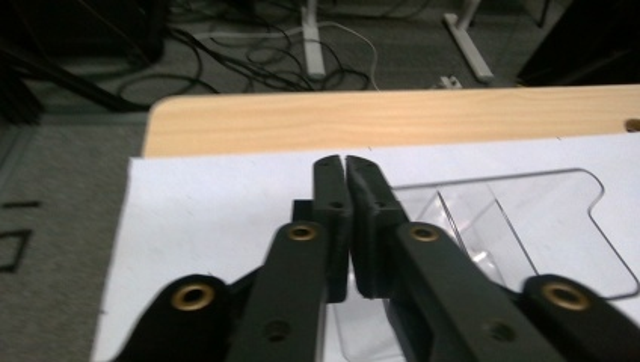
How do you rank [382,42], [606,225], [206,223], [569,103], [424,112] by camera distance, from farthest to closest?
[382,42] > [569,103] > [424,112] > [606,225] > [206,223]

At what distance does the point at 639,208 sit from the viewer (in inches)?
11.35

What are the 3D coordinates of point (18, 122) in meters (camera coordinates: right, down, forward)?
(-1.002, -0.194, 1.082)

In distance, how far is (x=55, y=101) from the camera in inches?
45.22

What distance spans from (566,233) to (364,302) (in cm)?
18.4

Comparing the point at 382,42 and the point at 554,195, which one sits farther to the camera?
the point at 382,42

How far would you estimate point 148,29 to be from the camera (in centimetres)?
126.8

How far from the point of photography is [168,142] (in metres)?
0.307

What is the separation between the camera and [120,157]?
1.049m

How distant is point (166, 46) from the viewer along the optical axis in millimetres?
1382

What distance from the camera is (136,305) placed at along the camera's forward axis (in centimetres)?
20.3

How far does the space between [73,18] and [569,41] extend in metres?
1.741

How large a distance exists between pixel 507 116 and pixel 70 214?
109.0 centimetres

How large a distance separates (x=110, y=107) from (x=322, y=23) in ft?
3.249

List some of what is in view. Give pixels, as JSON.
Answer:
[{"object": "clear organiser", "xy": [521, 219]}]

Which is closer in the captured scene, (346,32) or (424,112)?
(424,112)

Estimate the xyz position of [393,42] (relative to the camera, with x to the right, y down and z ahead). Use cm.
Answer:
(34.2, -64.8, 152.8)

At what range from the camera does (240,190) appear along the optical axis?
0.851ft
